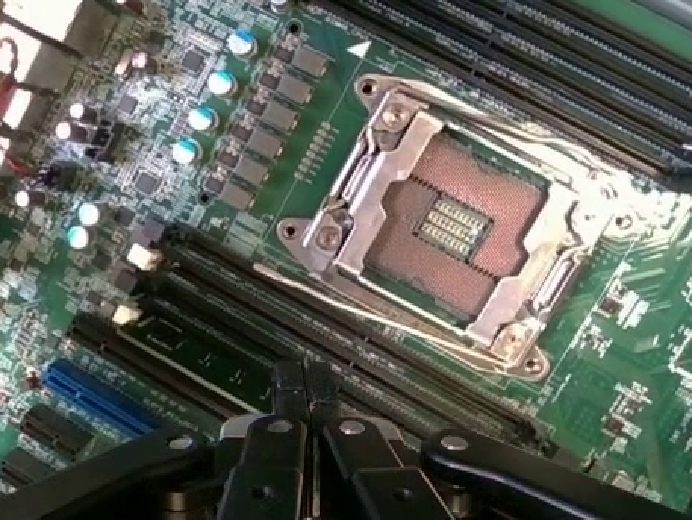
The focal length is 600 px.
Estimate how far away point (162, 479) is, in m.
0.093
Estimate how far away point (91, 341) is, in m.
0.209
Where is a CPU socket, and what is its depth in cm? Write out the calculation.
Pixel: (456, 225)
Opposite edges: (346, 165), (570, 285)
Size in pixels = sqrt((570 - 346)^2 + (285 - 165)^2) = 254 px
Real size: about 8.2 cm
Depth = focal length * real size / size in pixels = 600 * 8.2 / 254 = 19.4 cm
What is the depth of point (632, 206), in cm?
19.0
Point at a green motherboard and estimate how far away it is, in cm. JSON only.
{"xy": [644, 341], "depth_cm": 19.2}
